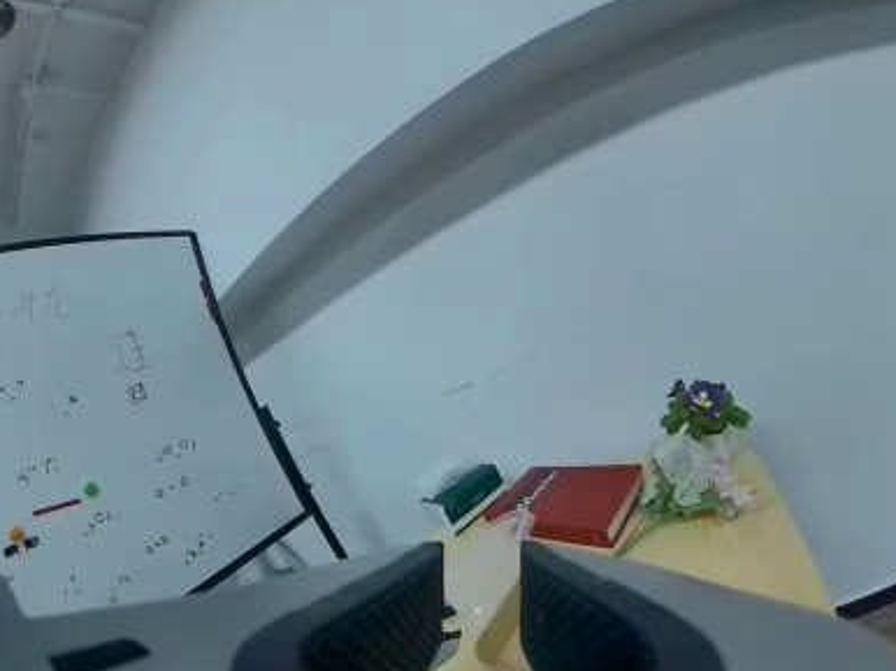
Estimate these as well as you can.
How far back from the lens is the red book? ~50.7 cm.
